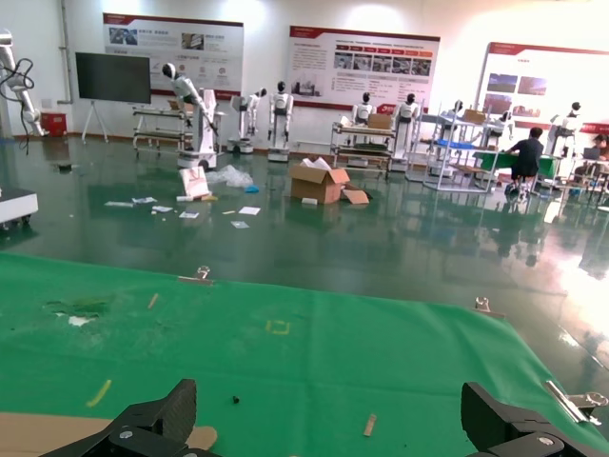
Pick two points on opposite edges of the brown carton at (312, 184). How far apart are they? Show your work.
True size ~ 57.4 cm
Endpoints: (292, 182), (341, 187)
Size in the image = sqrt((341 - 292)**2 + (187 - 182)**2) = 49 px
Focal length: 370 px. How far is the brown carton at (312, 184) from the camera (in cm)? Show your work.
Depth = focal length * true size / size in the image = 370 * 57.4 / 49 = 433.4 cm
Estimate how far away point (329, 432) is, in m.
0.436
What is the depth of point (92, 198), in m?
3.772
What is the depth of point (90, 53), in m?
7.075
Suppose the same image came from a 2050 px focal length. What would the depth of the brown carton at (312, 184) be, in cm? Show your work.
Depth = focal length * true size / size in the image = 2050 * 57.4 / 49 = 2401.4 cm
